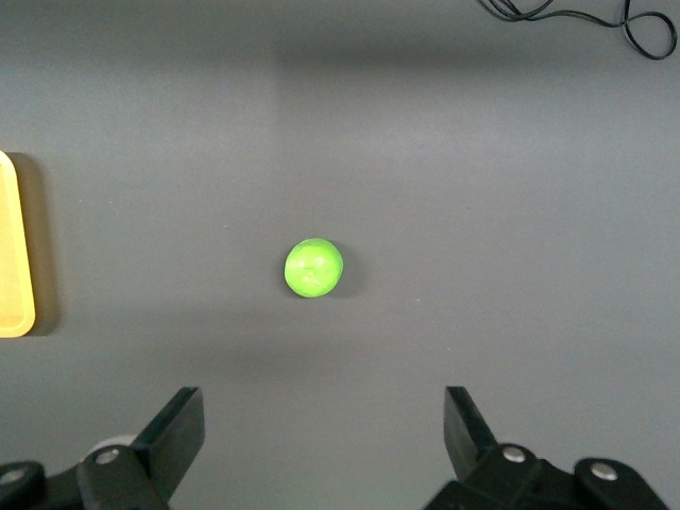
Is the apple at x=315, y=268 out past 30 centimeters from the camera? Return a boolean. true
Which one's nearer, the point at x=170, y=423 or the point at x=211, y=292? the point at x=170, y=423
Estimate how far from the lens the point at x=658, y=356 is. 59.5 centimeters
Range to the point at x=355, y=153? 55.8 centimeters
